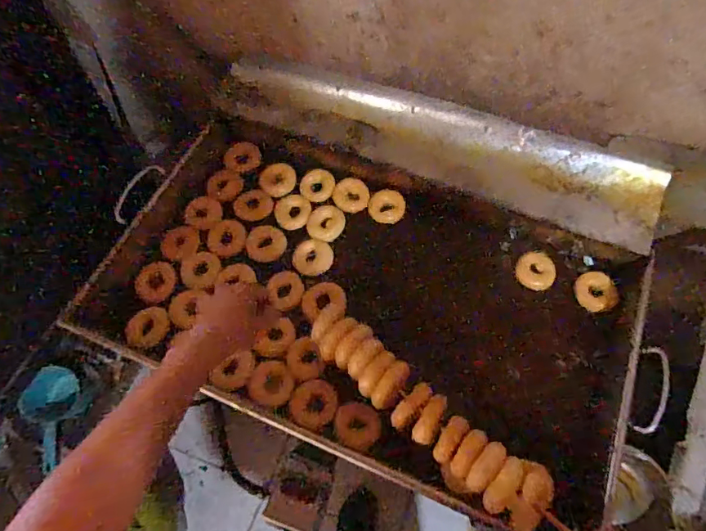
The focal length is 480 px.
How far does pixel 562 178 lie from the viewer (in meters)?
0.81

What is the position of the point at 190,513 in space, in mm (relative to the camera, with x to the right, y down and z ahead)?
(-436, 667, 1393)

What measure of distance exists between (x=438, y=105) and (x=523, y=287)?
36.2cm

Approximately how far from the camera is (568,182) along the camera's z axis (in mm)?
801

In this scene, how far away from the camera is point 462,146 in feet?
2.78

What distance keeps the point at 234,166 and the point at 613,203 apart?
0.69 metres

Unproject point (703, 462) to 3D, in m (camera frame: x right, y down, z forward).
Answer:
(0.489, 0.273, 0.656)

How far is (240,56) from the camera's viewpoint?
2.855 feet

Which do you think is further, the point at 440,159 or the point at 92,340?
the point at 440,159

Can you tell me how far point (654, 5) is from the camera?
1.721 ft

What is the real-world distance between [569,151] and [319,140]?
0.46 m

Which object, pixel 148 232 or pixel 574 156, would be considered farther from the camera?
pixel 148 232

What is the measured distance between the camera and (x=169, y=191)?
0.90m

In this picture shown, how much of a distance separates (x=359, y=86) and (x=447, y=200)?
0.26 metres

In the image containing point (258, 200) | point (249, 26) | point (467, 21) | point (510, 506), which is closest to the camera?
point (510, 506)

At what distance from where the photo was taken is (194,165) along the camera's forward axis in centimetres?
91.6

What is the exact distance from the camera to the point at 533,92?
2.376ft

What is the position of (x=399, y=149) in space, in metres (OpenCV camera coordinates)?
(0.088, -0.220, 0.884)

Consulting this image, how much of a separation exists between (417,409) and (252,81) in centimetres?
64.7

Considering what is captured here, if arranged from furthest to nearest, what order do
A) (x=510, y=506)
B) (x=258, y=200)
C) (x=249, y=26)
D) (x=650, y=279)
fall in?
(x=258, y=200) > (x=249, y=26) > (x=650, y=279) > (x=510, y=506)

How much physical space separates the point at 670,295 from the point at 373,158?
21.83 inches

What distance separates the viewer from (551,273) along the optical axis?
834 mm
